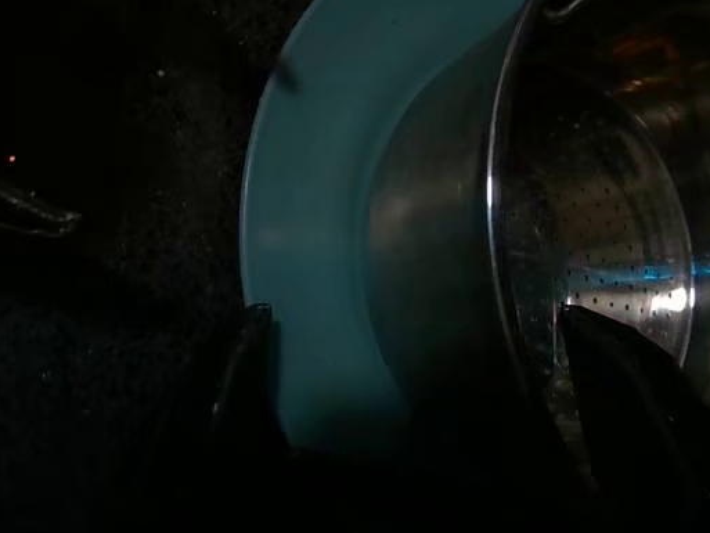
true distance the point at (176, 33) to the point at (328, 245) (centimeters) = 7
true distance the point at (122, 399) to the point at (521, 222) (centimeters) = 12
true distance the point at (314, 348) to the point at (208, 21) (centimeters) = 9
